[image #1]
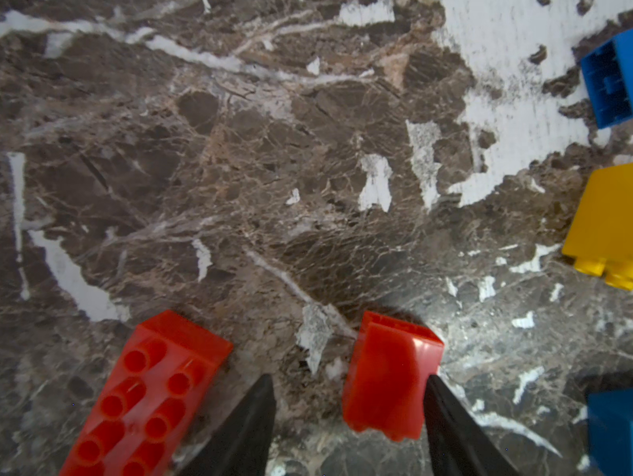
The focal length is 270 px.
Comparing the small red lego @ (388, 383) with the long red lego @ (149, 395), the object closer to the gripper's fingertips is the small red lego.
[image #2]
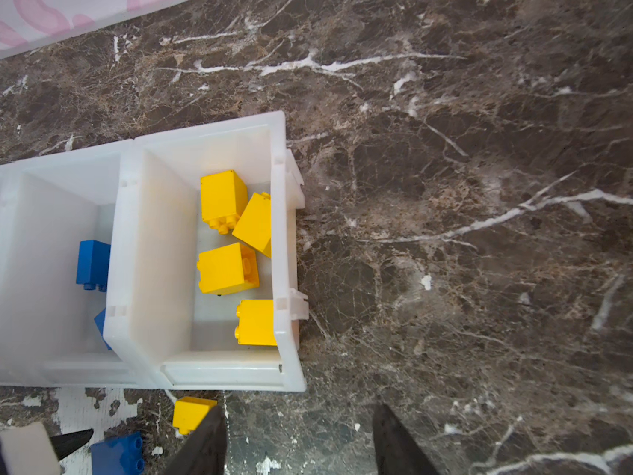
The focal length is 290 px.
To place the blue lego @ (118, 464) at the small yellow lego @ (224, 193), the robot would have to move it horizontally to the right in the image.
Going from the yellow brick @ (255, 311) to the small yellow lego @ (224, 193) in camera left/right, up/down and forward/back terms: 3 centimeters left, 9 centimeters up and 3 centimeters forward.
